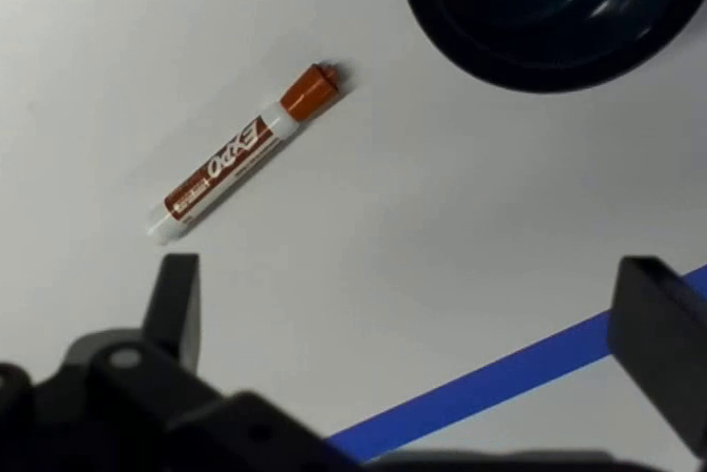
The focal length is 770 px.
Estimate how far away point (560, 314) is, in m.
0.382
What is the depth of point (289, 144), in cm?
37.1
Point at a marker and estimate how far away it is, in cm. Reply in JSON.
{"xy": [275, 124], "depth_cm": 35.9}
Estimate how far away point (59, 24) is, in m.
0.362
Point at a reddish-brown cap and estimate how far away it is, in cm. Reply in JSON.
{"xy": [312, 93], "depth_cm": 34.9}
